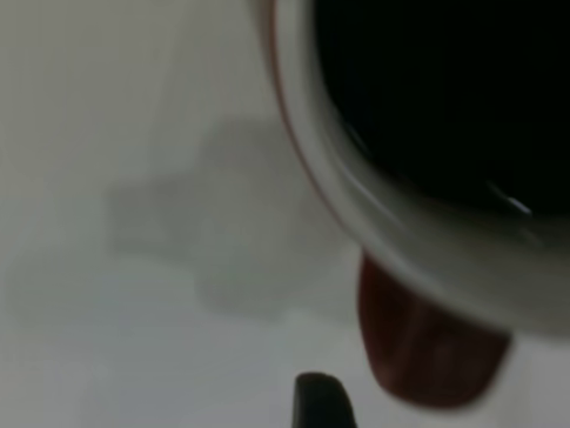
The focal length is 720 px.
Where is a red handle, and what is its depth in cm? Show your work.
Location: (423, 348)
Edges: (358, 314), (488, 386)
Size in the image = sqrt((488 - 358)^2 + (386 - 314)^2) = 149 px
True size ≈ 4.5 cm
Distance from the camera = focal length * true size / size in the image = 720 * 4.5 / 149 = 21.7 cm
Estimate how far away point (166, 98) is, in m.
0.196
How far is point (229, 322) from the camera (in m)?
0.226
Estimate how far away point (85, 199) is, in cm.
21.5
